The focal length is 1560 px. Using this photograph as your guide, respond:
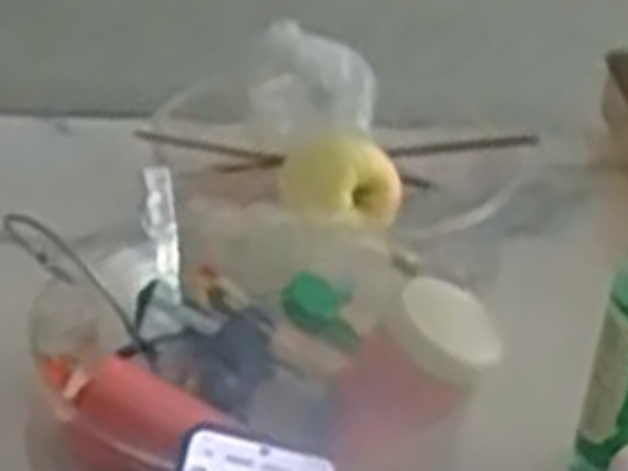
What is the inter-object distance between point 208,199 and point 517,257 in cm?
22.7

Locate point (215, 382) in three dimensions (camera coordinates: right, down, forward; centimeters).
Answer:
(-5.3, 8.0, 84.2)

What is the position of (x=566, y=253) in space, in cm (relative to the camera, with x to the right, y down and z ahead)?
(18.0, 1.4, 114.8)

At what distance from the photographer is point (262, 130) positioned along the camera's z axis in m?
1.097

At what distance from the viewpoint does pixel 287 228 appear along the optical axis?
3.261 ft

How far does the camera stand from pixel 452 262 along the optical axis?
0.931 m

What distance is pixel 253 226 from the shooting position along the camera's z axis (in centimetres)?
101.1

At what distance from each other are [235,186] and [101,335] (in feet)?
0.707

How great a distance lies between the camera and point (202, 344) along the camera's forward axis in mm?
857

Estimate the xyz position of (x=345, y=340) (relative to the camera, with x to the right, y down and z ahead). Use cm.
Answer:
(1.8, 6.0, 89.2)

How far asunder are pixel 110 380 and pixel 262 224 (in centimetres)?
23.5

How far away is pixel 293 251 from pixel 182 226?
0.242 ft

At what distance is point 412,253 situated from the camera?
92.5 centimetres

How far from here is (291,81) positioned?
44.35 inches

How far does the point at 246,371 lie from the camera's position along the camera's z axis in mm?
850

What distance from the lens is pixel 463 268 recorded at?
929 millimetres
